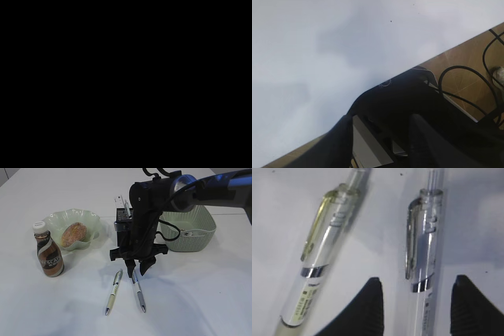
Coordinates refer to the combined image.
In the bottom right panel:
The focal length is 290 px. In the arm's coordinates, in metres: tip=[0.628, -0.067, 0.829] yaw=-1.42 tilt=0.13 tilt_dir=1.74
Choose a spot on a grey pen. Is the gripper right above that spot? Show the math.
Grey pen: at (423, 288)
Going straight down, the gripper lands at: (419, 259)
Gap right in the image ≈ 0.003 m
Gap up in the image ≈ -0.016 m
Image right, in the arm's axes = (cos(yaw), sin(yaw)) = (cos(-1.42), sin(-1.42)) = (0.150, -0.989)
Image up, in the arm's axes = (-sin(yaw), cos(yaw)) = (0.989, 0.150)
Move = gap right × image right + gap up × image up = 0.003 × (0.150, -0.989) + (-0.016) × (0.989, 0.150) = (-0.015, -0.005) m
Goal = tip + move = (0.628, -0.067) + (-0.015, -0.005) = (0.613, -0.072) m
Length of the move = √((-0.015)² + (-0.005)²) = 0.016 m
Lined up (within 0.02 m)? 0.016 < 0.02, so yes
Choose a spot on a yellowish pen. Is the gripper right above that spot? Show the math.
Yellowish pen: at (318, 264)
Going straight down, the gripper lands at: (419, 259)
Gap right in the image ≈ -0.051 m
Gap up in the image ≈ -0.005 m
Image right, in the arm's axes = (cos(yaw), sin(yaw)) = (cos(-1.42), sin(-1.42)) = (0.150, -0.989)
Image up, in the arm's axes = (-sin(yaw), cos(yaw)) = (0.989, 0.150)
Move = gap right × image right + gap up × image up = -0.051 × (0.150, -0.989) + (-0.005) × (0.989, 0.150) = (-0.013, 0.050) m
Goal = tip + move = (0.628, -0.067) + (-0.013, 0.050) = (0.615, -0.017) m
Length of the move = √((-0.013)² + 0.050²) = 0.052 m
Lined up (within 0.02 m)? 0.052 ≥ 0.02, so no
